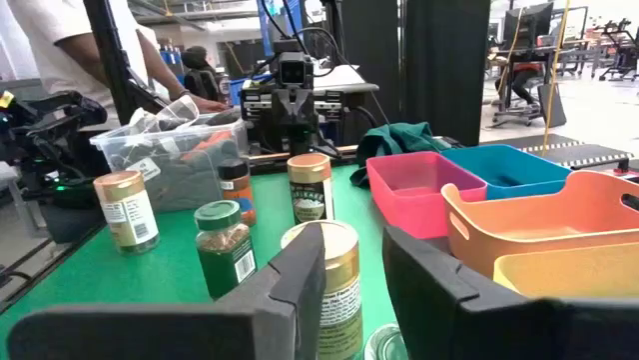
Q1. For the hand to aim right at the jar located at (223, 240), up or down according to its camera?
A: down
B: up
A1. A

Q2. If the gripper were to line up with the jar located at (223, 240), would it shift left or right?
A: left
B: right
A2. A

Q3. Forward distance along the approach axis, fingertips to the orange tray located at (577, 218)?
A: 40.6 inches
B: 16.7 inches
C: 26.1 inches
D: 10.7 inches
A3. D

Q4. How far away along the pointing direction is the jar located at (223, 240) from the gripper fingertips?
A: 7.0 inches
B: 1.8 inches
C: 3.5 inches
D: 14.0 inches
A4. A

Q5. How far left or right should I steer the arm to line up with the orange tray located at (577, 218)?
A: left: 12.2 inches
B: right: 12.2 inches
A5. B

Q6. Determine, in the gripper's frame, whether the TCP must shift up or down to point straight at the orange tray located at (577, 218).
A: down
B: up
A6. A

